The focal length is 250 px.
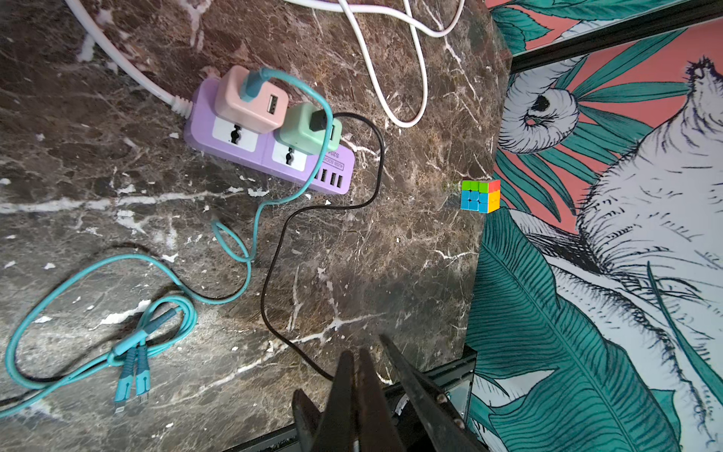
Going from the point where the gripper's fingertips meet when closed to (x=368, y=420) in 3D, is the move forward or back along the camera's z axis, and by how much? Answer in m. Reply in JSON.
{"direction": "back", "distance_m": 0.032}

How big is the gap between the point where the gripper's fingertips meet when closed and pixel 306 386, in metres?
0.27

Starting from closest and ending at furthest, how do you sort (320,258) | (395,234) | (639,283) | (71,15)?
(71,15) → (320,258) → (395,234) → (639,283)

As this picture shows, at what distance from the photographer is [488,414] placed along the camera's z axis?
61.4 cm

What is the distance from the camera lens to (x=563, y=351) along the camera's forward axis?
1.745 feet

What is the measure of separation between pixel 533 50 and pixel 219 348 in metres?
0.89

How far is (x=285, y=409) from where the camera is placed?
0.970ft

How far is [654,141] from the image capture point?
1.601 ft

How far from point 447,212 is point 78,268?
495 mm

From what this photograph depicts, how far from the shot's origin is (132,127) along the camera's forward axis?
0.19m

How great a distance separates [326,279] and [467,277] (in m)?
0.40

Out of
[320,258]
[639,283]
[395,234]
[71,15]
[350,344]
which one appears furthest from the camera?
[639,283]

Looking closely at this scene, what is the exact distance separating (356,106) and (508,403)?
69.8 cm

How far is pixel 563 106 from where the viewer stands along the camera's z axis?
0.61 meters

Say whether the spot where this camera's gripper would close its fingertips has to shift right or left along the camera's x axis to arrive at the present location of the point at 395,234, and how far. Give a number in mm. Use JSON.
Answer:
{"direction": "right", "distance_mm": 63}

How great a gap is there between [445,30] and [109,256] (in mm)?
520

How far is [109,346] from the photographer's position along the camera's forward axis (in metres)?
0.19

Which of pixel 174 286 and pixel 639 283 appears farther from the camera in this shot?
pixel 639 283

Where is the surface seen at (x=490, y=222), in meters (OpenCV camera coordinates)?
(0.365, 0.007, 0.682)

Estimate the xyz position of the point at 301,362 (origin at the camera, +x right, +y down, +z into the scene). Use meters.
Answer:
(-0.064, 0.160, 0.303)

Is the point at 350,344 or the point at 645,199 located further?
the point at 645,199

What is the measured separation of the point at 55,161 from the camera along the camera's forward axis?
0.537 ft

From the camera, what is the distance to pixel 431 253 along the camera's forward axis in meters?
0.47

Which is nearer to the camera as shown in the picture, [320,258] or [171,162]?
[171,162]

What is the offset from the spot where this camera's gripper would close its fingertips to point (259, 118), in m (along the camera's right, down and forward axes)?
(-0.065, -0.115, 0.077)

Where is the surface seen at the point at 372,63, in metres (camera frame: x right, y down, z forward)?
(0.024, -0.192, 0.332)

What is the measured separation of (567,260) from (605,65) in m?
0.41
